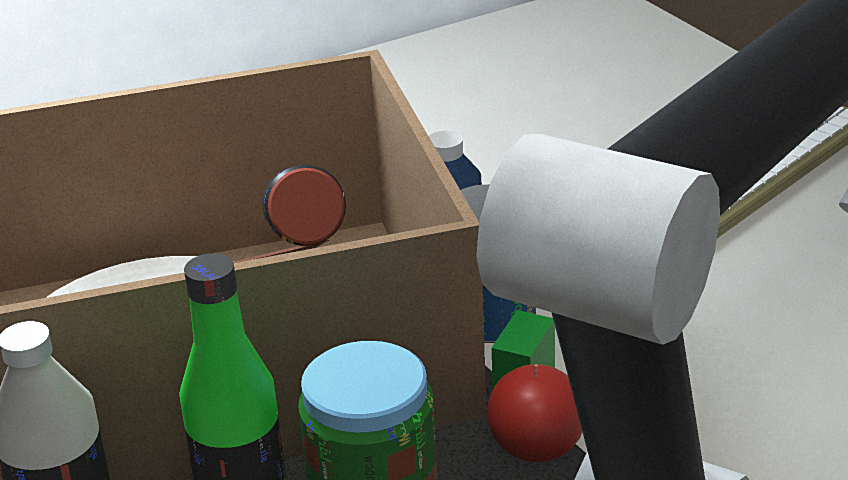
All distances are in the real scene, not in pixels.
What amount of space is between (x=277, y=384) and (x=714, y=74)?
42.9 cm

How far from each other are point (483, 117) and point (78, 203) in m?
0.451

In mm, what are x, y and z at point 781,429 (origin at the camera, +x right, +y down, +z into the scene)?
(263, 140, 1122)

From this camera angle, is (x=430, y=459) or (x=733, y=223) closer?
(x=430, y=459)

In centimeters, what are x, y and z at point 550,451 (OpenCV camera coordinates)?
(8.9, 14.9, 107.3)

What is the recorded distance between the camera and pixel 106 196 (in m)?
1.296

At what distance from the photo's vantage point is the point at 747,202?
136.6cm

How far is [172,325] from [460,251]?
20.5cm

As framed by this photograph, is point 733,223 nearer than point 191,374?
No

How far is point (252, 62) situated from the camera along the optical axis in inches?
65.03

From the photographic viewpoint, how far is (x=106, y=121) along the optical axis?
1.261 metres

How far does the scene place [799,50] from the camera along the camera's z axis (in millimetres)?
819

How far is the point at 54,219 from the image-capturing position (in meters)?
1.294

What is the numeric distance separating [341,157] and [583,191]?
2.268ft

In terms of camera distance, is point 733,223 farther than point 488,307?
Yes

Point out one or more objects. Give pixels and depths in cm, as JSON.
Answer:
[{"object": "bottle", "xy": [226, 384], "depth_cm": 93.6}]

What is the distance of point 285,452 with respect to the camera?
43.89 inches

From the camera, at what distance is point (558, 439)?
1.068 m
